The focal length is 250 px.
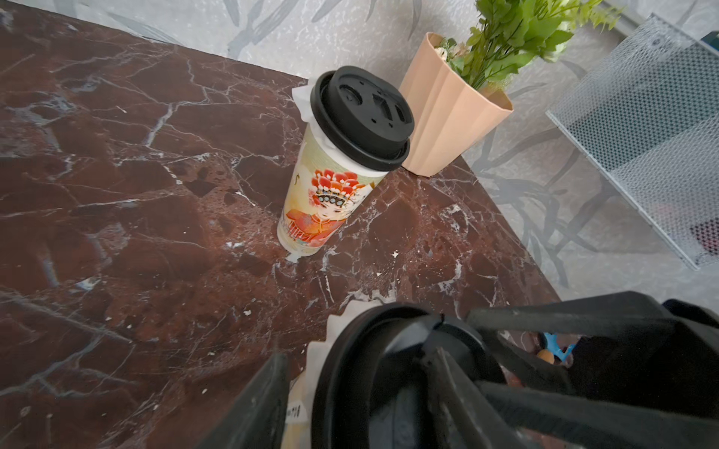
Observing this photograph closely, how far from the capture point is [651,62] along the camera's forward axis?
0.424 metres

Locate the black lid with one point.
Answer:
(350, 373)

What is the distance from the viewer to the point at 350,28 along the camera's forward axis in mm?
521

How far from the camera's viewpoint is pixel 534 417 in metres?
0.084

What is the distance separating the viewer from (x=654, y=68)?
1.386 feet

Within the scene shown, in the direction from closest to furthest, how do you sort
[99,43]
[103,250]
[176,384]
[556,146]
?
[176,384] → [103,250] → [99,43] → [556,146]

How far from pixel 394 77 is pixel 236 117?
1.465 feet

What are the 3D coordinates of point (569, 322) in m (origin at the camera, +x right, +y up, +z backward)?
(0.096, -0.042, -0.113)

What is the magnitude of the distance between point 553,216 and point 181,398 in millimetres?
760

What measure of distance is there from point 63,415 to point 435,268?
0.408 meters

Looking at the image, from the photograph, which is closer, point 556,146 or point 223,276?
point 223,276

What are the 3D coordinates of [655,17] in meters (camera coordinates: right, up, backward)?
(0.480, 0.313, -0.407)

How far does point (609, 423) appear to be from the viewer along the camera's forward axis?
0.076m

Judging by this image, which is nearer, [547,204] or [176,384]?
[176,384]

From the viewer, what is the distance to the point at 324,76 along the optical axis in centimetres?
19.1

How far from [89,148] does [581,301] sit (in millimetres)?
417

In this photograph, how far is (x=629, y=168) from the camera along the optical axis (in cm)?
43.6

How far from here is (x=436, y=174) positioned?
585 millimetres
